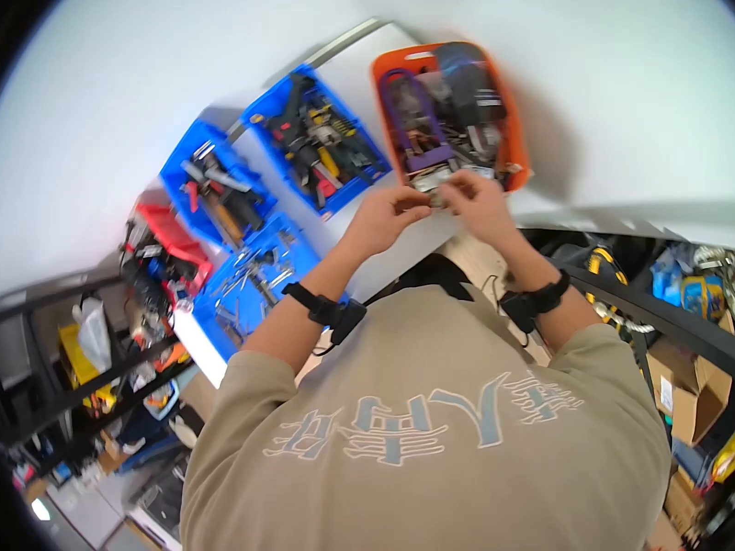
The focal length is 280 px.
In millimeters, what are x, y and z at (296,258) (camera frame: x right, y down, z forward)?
(-182, -44, 712)

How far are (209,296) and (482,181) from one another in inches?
30.22

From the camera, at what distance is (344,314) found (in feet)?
1.32

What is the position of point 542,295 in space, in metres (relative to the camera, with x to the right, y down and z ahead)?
(0.244, 0.028, 0.339)

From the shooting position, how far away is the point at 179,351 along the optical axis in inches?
39.08

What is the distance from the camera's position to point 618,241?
585 mm

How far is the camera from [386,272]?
69.4cm

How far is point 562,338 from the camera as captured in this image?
329mm

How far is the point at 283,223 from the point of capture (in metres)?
0.69

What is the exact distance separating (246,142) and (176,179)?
229 mm

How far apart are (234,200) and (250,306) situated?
11.65 inches

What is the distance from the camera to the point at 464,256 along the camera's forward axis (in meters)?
1.41

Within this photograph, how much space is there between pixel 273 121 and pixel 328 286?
0.43 m

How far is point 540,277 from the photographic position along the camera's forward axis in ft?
1.13

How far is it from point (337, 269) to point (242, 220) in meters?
0.42

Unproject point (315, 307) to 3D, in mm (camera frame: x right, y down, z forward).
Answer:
(-69, 42, 368)

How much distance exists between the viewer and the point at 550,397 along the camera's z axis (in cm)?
19.6

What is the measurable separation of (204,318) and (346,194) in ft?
1.80
